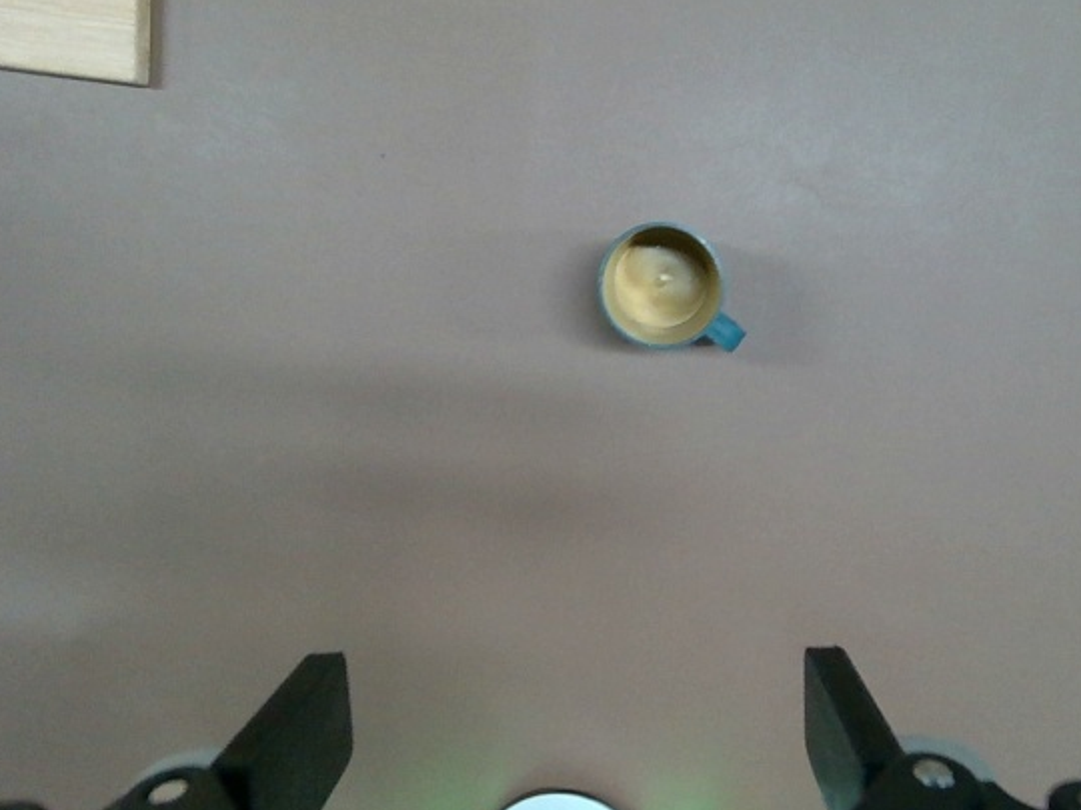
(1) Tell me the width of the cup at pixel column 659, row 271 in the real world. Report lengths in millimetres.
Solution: 91 mm
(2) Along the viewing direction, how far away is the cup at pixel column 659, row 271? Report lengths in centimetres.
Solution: 59 cm
